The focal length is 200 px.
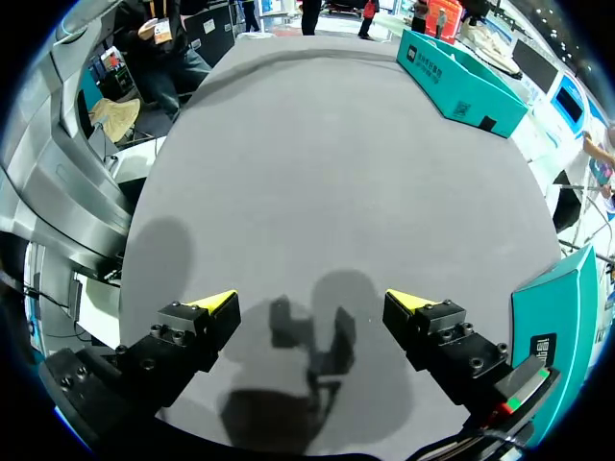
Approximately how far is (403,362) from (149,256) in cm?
35.6

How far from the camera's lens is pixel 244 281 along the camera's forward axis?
0.214 m

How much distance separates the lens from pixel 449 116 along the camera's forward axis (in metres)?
0.351

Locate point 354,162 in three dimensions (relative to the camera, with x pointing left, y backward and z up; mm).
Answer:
(-62, -286, 85)

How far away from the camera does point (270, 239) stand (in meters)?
0.236

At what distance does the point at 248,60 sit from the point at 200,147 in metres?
0.422

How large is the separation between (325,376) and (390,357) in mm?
75

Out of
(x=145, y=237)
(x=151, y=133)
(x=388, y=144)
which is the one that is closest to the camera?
(x=145, y=237)

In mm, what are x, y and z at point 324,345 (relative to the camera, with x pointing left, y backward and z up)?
(-13, -186, -131)

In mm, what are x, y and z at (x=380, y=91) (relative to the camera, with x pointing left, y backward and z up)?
(-158, -384, 300)

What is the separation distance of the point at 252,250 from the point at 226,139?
0.672ft

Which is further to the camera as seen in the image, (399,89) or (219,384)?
(399,89)

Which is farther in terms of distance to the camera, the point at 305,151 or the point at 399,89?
the point at 399,89

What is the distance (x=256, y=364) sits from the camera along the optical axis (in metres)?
0.174

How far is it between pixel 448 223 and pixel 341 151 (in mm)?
193

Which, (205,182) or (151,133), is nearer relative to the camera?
(205,182)

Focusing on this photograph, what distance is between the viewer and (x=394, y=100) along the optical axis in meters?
0.371

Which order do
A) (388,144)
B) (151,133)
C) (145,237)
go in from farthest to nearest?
1. (151,133)
2. (388,144)
3. (145,237)

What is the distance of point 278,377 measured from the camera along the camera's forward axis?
0.168m

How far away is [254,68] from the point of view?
0.437 meters

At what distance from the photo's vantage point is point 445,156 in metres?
0.303

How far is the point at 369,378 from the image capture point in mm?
167

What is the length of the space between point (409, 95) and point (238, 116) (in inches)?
15.71
